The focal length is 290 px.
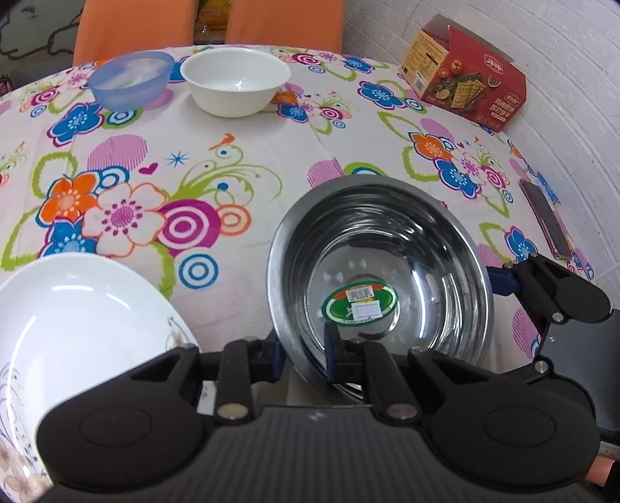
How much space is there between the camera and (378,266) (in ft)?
0.618

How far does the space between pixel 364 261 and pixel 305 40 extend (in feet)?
2.880

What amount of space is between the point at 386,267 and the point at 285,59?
382 millimetres

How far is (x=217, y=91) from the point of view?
21.8 cm

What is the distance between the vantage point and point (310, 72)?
1.225 feet

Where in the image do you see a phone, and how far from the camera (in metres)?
[543, 220], 0.369 metres

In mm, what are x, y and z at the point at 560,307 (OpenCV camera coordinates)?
(137, 29, 119)

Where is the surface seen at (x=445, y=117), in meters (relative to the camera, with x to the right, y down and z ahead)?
(0.222, -0.248, 0.435)

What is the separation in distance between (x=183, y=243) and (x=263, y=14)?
830 mm

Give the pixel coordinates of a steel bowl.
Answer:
[387, 248]

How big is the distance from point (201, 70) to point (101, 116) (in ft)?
0.413

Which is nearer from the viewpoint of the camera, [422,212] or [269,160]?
[422,212]

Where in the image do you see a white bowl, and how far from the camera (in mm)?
(236, 81), 295 mm

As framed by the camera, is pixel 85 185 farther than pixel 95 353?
Yes

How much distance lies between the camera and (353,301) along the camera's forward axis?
0.181m

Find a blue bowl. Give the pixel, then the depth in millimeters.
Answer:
[130, 77], 247 millimeters

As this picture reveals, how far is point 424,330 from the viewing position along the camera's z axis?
0.178 m

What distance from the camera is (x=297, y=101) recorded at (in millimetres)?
320

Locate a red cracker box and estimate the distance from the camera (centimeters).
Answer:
[464,81], 39.7 centimeters

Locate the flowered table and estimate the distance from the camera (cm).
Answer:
[128,182], 19.9 cm

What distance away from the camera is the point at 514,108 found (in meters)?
0.439

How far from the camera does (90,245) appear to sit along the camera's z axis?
165mm

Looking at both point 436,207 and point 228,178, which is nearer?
point 436,207
